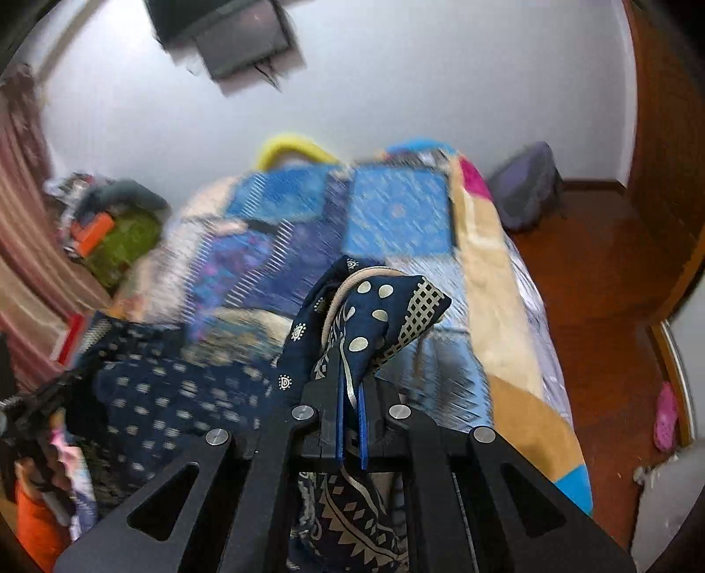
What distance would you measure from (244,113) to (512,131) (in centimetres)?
133.2

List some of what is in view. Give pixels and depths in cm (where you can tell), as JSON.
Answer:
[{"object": "patchwork quilt", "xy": [397, 216], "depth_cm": 50.3}, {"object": "striped curtain", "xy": [27, 212]}, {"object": "reddish-brown floor", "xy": [595, 273]}, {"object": "wooden door", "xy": [660, 132]}, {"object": "plain white wall", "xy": [397, 88], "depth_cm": 94.5}, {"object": "pink shoe", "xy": [665, 414]}]

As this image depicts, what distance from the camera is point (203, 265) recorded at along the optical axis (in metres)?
0.515

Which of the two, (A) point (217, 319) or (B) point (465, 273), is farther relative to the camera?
(B) point (465, 273)

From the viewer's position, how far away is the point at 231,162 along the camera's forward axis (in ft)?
4.090

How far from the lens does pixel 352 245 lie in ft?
1.628

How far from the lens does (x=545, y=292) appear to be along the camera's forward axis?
2.742 ft

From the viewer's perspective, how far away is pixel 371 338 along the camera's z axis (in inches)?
4.15

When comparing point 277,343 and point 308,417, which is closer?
point 308,417

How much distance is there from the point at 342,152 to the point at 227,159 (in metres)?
0.610

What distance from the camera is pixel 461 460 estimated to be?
61mm

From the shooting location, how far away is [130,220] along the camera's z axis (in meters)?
1.211

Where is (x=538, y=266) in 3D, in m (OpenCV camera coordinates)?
(0.808, -0.110, 0.916)

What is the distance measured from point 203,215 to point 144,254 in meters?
1.146

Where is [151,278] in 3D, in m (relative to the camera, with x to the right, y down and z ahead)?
(-0.767, -0.057, 0.890)

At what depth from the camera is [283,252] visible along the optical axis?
0.501 meters

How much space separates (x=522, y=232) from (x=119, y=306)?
168.9 centimetres

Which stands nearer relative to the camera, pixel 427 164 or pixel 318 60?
pixel 427 164
